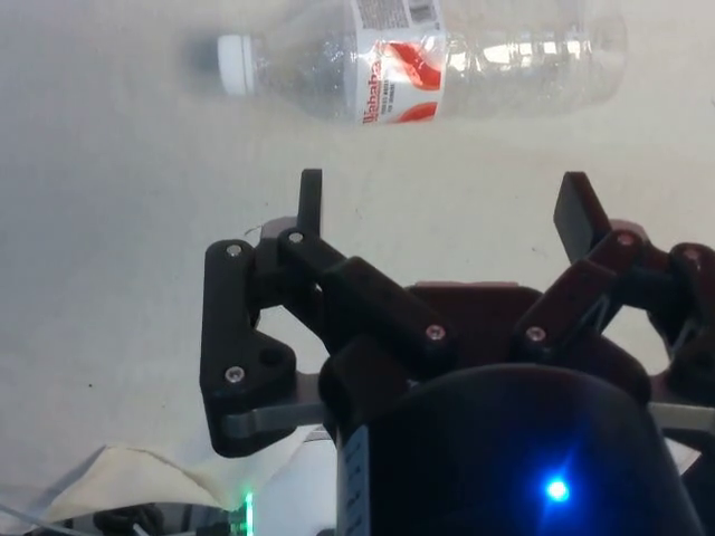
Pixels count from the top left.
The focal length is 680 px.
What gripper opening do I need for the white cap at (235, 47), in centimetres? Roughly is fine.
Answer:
2
